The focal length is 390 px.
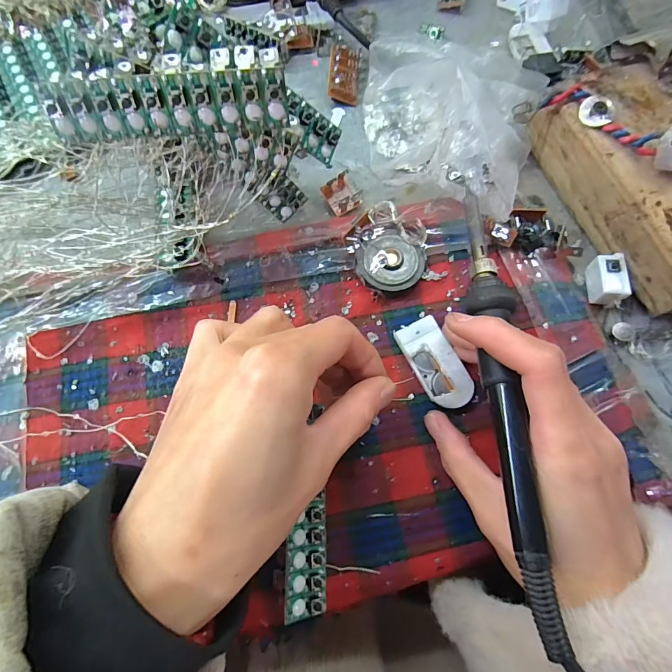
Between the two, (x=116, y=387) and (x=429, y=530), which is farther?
(x=116, y=387)

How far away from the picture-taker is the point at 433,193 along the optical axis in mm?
255

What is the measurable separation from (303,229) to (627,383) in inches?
8.03

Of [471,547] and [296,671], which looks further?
[296,671]

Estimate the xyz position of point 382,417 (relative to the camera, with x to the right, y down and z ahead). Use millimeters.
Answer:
(25, 44, 213)

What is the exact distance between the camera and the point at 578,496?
0.487ft

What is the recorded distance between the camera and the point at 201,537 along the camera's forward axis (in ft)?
0.364

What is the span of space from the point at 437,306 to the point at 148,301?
0.554ft

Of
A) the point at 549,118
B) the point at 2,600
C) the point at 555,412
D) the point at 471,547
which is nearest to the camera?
the point at 2,600

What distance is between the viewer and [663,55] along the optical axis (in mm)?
219

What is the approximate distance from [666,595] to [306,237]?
8.92 inches

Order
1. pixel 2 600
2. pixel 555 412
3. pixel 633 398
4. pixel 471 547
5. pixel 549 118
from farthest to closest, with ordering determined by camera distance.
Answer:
pixel 549 118, pixel 633 398, pixel 471 547, pixel 555 412, pixel 2 600

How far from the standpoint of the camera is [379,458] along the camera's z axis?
206 millimetres

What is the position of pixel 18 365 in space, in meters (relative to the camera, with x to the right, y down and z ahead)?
(-0.178, 0.016, 0.221)

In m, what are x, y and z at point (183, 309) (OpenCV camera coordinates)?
(-0.090, -0.016, 0.231)

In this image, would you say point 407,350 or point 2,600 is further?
point 407,350

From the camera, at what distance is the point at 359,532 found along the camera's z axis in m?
0.194

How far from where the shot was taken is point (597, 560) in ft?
0.491

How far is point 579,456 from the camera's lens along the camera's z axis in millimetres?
148

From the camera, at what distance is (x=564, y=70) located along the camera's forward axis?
27.5cm

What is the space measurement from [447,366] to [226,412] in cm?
13.1

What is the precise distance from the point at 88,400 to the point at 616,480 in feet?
0.837

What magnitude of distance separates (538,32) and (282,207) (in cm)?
23.0
